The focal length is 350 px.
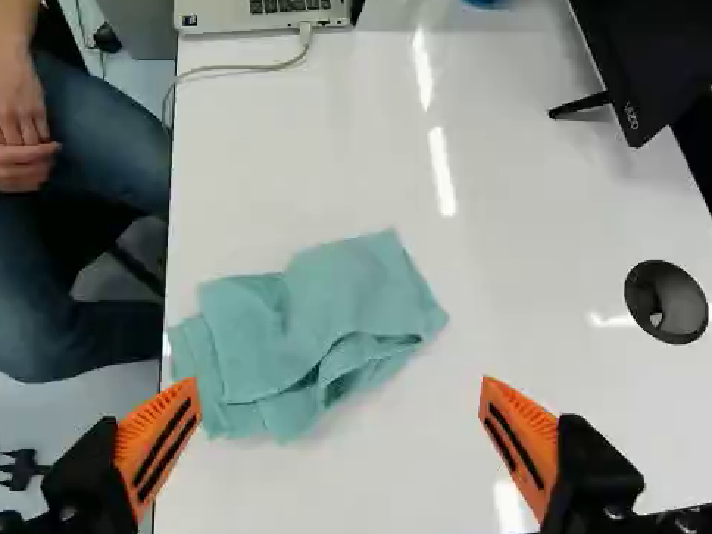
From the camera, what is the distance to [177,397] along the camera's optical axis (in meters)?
0.147

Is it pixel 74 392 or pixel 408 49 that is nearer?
pixel 408 49

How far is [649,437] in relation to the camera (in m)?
0.316

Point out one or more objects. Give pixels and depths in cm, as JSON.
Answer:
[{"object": "monitor", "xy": [681, 15], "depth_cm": 34.0}, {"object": "towel", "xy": [318, 327], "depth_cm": 28.9}, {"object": "tabletop", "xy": [512, 280], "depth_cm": 36.7}]

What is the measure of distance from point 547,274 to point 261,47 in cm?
43.3

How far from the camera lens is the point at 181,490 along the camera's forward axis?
10.21 inches

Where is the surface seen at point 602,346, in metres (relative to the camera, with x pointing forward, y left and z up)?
(0.347, -0.238, -0.078)

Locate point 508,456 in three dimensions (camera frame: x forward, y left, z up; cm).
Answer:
(14.6, -6.5, -8.1)

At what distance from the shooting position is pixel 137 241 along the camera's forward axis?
1185mm

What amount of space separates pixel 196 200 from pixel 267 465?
272mm

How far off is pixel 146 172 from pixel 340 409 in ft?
1.749

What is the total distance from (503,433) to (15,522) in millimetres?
179

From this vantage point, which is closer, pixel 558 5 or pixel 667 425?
pixel 667 425

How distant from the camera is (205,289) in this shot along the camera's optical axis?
0.308 meters

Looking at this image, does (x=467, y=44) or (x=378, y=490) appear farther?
(x=467, y=44)

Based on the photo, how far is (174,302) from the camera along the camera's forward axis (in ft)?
1.063

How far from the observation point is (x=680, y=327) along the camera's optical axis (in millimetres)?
362

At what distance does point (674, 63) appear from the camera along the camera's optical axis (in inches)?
13.82
